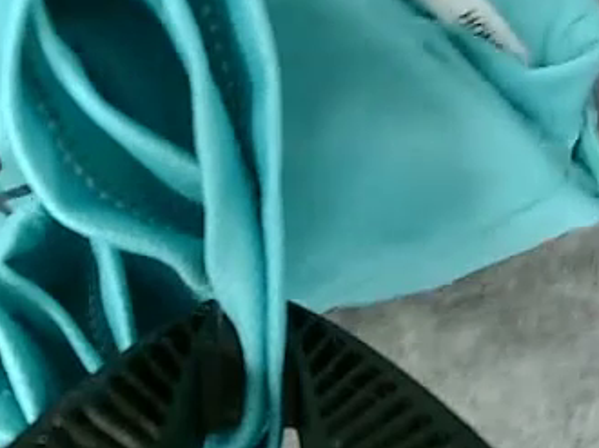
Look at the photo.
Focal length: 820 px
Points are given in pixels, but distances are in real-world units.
[request] The spot at pixel x=222, y=173 to the spot at pixel x=313, y=256, how far?
[reply] 2.2 inches
[request] What's the camera depth reading for the spot at pixel x=494, y=301?
[reply] 8.3 inches
[request] the depth at the spot at pixel x=313, y=256?
[reply] 7.0 inches
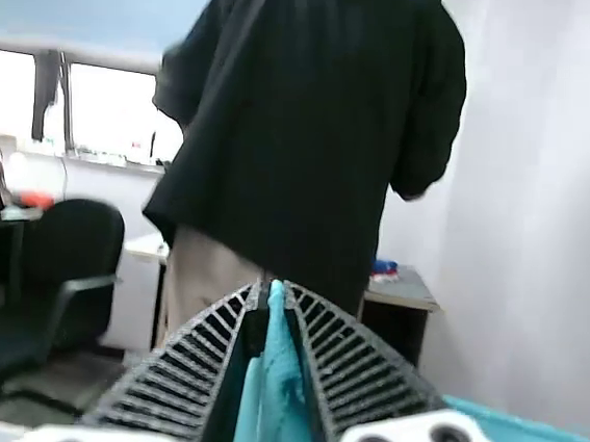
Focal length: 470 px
[request] The spot at pixel x=182, y=434 to the spot at pixel x=131, y=104, how far?
[reply] 101.6 inches
[request] What's the camera depth reading for the spot at pixel x=131, y=104?
[reply] 96.0 inches
[request] the depth at the spot at pixel x=182, y=434?
[reply] 3.1 inches
